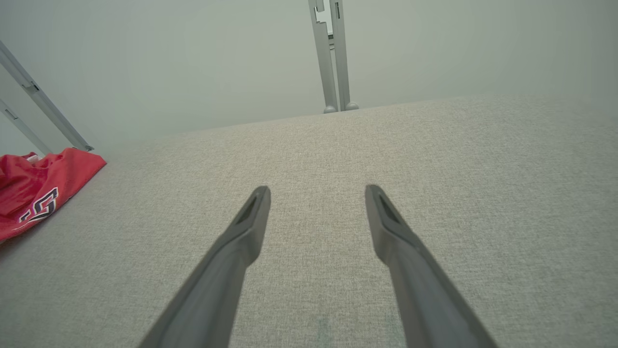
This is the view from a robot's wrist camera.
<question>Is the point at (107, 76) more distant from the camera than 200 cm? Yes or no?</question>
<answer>no</answer>
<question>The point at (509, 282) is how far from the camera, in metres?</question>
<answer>0.171 m</answer>
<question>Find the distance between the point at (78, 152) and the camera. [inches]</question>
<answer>16.5 in</answer>
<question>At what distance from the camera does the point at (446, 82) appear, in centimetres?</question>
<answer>67.6 cm</answer>
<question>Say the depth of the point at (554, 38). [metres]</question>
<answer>0.569 m</answer>
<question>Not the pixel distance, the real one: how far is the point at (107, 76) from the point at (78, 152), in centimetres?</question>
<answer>48.4 cm</answer>
